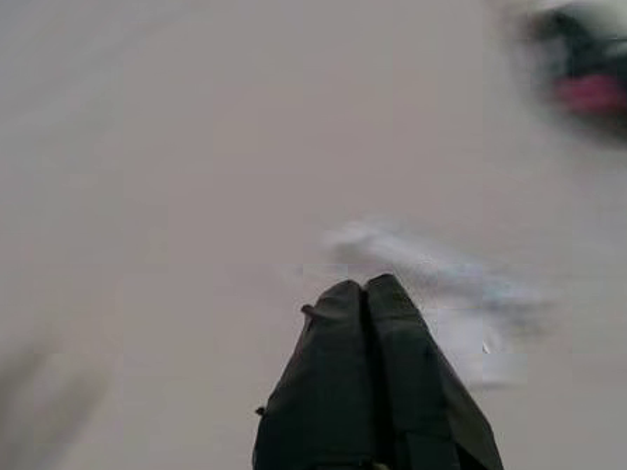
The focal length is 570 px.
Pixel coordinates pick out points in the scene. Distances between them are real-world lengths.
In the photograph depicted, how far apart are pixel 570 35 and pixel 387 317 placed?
14.96 inches

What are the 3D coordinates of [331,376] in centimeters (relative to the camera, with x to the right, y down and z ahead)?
(0.2, 1.8, 7.1)

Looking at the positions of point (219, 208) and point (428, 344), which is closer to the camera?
point (428, 344)

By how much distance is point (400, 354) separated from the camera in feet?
0.247

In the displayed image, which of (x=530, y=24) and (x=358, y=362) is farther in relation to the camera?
(x=530, y=24)

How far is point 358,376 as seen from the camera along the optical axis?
0.235ft

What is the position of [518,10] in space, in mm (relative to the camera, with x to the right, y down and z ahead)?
(164, -179, 455)

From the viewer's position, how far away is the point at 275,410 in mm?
71

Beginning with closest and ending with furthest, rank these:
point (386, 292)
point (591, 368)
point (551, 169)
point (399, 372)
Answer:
1. point (399, 372)
2. point (386, 292)
3. point (591, 368)
4. point (551, 169)

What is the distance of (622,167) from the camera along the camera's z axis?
38.0 cm

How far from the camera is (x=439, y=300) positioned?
1.105ft

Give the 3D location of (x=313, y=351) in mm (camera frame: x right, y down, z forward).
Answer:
(0, 16, 77)

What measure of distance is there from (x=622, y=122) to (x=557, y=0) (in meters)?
0.101

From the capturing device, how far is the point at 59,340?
0.367 metres

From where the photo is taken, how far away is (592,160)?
1.272ft

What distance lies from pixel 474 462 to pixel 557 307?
288mm

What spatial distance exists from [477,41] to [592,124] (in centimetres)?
13.0

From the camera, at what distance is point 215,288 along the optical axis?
0.372 metres

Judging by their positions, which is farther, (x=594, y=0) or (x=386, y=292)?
(x=594, y=0)

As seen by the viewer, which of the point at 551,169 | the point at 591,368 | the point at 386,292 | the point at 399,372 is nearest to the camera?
the point at 399,372

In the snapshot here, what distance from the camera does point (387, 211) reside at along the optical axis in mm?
386

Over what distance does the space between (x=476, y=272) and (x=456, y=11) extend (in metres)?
0.285
